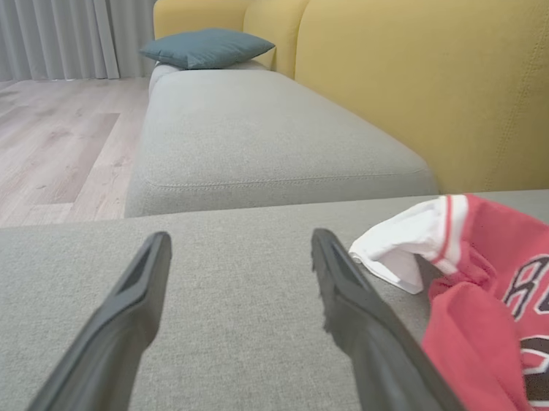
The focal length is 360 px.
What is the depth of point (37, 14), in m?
3.068
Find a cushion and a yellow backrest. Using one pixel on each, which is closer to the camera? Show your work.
Cushion: at (211, 47), depth ≈ 155.3 cm
Yellow backrest: at (500, 58), depth ≈ 55.1 cm
Depths: 55.1 < 155.3
Closer to the camera: yellow backrest
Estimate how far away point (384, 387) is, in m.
0.062
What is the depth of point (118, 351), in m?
0.068
